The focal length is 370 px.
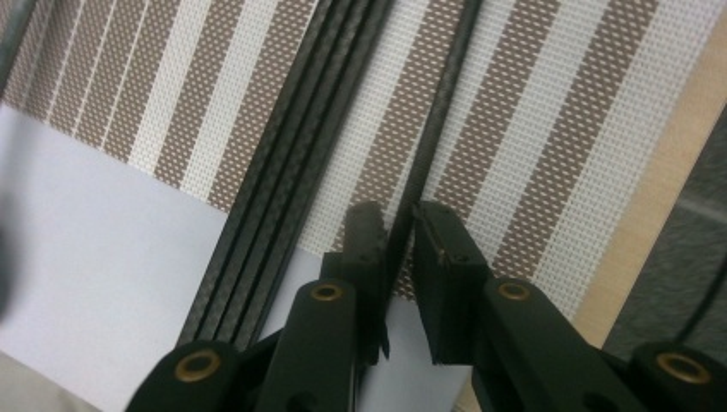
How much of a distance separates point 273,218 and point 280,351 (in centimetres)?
6.4

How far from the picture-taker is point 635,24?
99 mm

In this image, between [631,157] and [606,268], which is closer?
[631,157]

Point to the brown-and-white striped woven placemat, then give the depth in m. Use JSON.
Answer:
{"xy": [530, 146], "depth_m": 0.105}

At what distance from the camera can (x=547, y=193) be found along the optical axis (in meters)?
0.10

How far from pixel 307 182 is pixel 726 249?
86.3 cm

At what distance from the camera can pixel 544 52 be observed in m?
0.10

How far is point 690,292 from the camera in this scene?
67.3 cm

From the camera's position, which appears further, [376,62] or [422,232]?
[376,62]

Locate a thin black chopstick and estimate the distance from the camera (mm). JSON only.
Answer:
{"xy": [441, 103], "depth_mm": 108}

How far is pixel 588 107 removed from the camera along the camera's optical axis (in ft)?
0.33

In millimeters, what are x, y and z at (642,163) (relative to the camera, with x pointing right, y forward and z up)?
(76, 100, 12)

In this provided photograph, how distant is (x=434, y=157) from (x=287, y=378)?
3.04 inches

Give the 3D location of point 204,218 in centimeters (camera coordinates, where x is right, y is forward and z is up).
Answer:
(-5.3, 12.6, -0.4)

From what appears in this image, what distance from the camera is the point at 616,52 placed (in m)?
0.10

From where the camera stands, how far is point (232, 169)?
0.12 meters

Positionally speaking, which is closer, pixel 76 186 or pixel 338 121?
pixel 338 121

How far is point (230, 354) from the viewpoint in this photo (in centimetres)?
5.9

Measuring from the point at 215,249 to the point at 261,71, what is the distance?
5.9 centimetres
